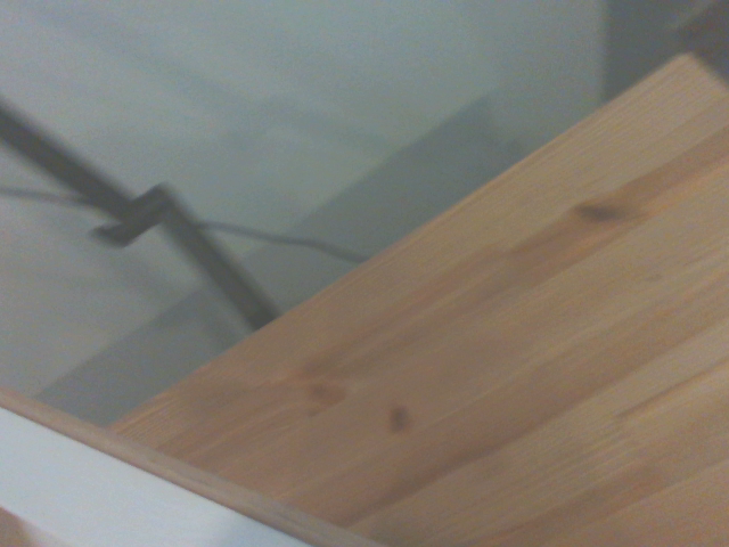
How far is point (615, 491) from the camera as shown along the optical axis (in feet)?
1.282

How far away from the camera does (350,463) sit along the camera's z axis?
1.536 feet

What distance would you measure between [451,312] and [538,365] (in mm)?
70

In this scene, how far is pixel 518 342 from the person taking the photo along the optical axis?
1.465 feet

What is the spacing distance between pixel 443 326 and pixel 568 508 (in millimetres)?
140

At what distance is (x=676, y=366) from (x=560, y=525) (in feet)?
0.371

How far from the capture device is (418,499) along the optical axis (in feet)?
1.438

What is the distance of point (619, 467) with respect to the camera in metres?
0.395

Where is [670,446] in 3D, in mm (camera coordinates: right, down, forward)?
(172, 92, 388)

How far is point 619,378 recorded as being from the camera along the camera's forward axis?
0.412 metres

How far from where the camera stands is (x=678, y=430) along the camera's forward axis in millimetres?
389

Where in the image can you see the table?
(489,375)

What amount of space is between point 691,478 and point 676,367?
2.44 inches

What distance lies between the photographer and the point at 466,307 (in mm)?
471

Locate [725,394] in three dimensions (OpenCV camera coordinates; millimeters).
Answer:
(201, 63, 385)
